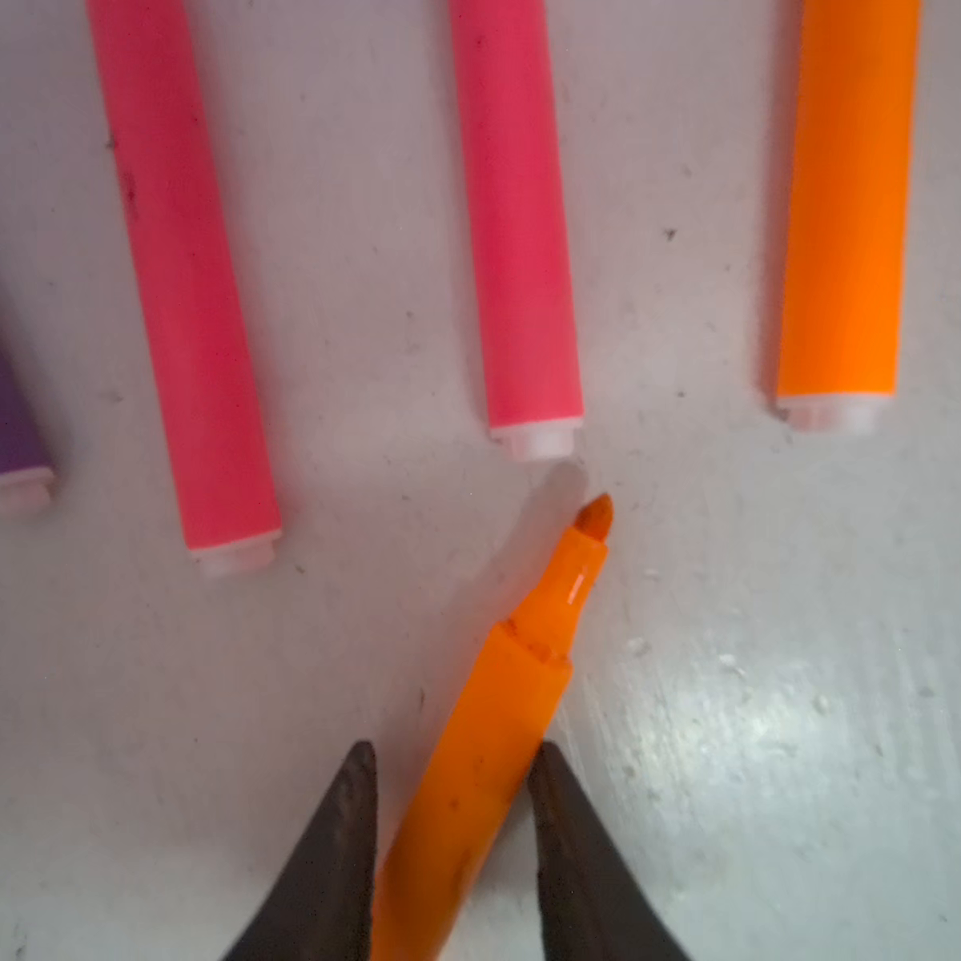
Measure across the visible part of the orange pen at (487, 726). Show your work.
Real size ≈ 1.4 cm
Opposite edges: (453, 710), (536, 750)
Apparent size = √((536 - 453)² + (750 - 710)²) = 92 px
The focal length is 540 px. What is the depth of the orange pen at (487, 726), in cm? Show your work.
Depth = focal length × real size / apparent size = 540 × 1.4 / 92 = 8.2 cm
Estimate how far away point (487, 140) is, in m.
0.082
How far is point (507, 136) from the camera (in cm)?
8.2
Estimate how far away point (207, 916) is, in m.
0.104
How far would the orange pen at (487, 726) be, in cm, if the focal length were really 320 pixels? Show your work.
Depth = focal length × real size / apparent size = 320 × 1.4 / 92 = 4.9 cm
